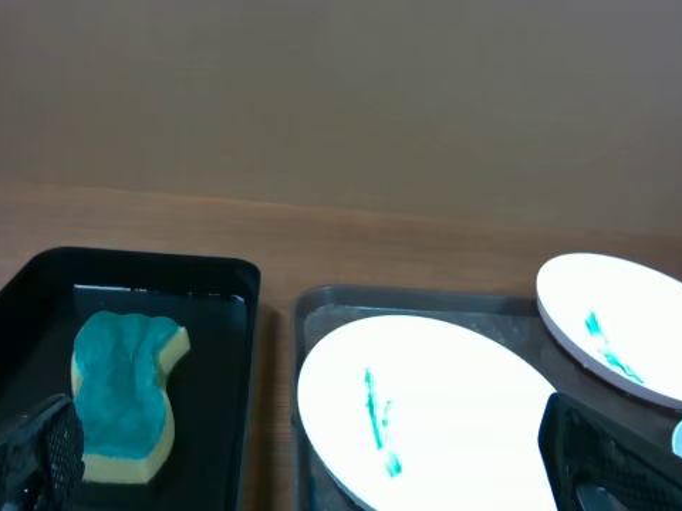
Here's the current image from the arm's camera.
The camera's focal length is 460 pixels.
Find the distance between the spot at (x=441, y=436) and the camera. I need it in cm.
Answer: 31.0 cm
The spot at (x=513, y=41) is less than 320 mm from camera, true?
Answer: no
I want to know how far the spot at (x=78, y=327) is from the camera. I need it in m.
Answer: 0.351 m
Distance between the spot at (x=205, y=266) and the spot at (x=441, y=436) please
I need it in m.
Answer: 0.228 m
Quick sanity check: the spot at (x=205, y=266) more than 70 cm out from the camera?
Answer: no
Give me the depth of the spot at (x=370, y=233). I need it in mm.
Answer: 576 mm
